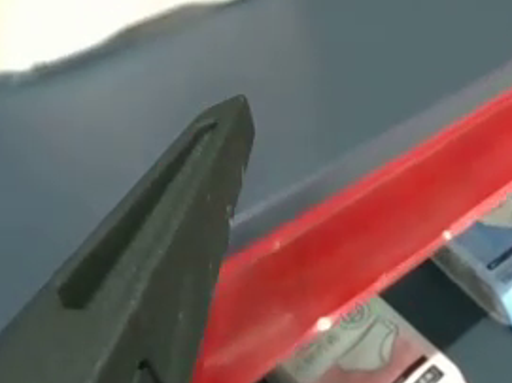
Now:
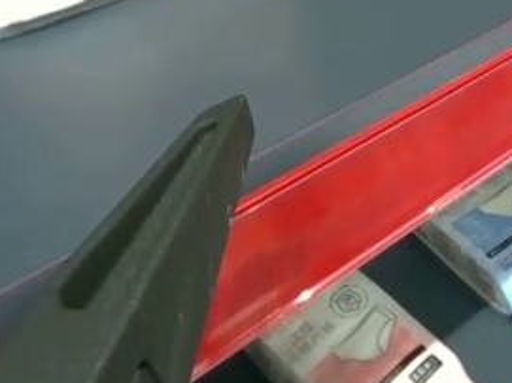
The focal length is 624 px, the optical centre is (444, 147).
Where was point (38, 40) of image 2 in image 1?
[60, 80]
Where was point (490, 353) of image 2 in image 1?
[490, 363]
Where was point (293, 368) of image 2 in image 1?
[298, 378]
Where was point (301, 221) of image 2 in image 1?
[312, 260]
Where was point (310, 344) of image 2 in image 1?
[315, 355]
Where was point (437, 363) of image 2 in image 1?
[438, 373]
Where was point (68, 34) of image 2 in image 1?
[89, 74]
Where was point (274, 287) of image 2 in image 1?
[287, 322]
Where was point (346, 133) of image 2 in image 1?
[354, 175]
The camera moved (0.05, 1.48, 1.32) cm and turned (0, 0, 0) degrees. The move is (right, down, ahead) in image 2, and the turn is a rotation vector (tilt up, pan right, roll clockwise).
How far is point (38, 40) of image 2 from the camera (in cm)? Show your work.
In image 1: (60, 80)
Lens distortion: small
With the camera's turn undone = (60, 80) rotated by (0, 0, 0) degrees = (60, 80)
Disparity in y = 80 - 40 = 40 px
Pixels from centre = 80 - 147 = -67 px
Depth = (focal length · move down - pixels from centre · move ahead) / disparity = (624 · 1.48 - (-67) · 1.32) / 40 = (923.52 - (-88.44)) / 40 = 1011.96 / 40 = 25.3 cm
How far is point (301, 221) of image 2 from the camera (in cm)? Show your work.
In image 1: (312, 260)
Lens distortion: small
With the camera's turn undone = (312, 260) rotated by (0, 0, 0) degrees = (312, 260)
Disparity in y = 260 - 221 = 39 px
Pixels from centre = 260 - 147 = 113 px
Depth = (focal length · move down - pixels from centre · move ahead) / disparity = (624 · 1.48 - 113 · 1.32) / 39 = (923.52 - 149.16) / 39 = 774.36 / 39 = 19.9 cm
